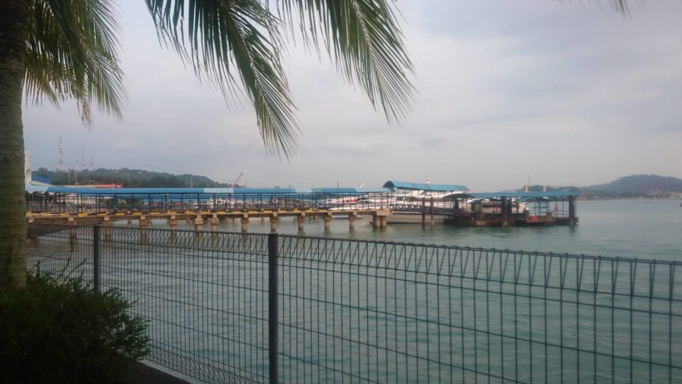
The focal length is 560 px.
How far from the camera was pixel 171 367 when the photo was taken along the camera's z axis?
4.94 meters

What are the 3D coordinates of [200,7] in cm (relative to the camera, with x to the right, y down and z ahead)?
(-106, -140, 428)

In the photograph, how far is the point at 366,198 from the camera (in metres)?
70.7

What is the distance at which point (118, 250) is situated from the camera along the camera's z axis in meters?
5.32

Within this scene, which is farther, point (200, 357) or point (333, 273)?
point (200, 357)

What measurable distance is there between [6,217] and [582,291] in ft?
12.9

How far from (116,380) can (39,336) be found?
535 mm

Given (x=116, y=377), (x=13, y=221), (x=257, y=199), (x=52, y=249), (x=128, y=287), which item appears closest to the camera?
(x=116, y=377)

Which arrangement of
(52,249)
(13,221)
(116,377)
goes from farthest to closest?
(52,249)
(13,221)
(116,377)

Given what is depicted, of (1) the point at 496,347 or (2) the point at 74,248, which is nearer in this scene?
(2) the point at 74,248

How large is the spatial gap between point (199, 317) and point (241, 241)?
46.6 inches

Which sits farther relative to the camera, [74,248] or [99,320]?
[74,248]

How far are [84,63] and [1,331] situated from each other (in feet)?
10.9

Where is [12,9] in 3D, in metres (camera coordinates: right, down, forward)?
(-2.53, -1.40, 4.38)

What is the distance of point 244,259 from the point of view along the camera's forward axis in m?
4.11

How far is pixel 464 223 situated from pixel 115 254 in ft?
213

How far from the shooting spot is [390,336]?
7.37 metres

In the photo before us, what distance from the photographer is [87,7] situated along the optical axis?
18.9ft

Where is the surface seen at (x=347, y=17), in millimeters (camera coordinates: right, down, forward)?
(43, -1110, 3603)

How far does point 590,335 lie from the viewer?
661 centimetres

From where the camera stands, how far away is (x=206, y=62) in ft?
14.0

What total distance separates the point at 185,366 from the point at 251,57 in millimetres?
2662

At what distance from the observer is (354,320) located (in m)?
8.27
